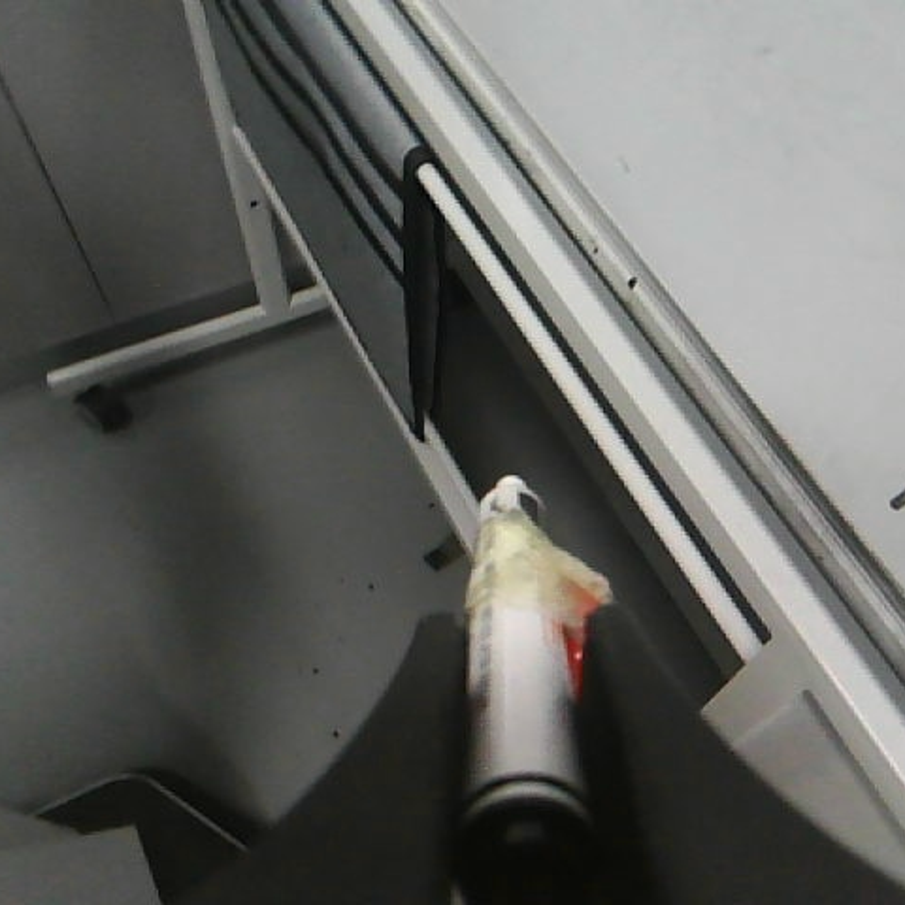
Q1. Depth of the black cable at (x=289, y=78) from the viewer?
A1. Close to 24.1 inches.

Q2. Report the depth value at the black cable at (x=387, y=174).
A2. That's 20.1 inches.

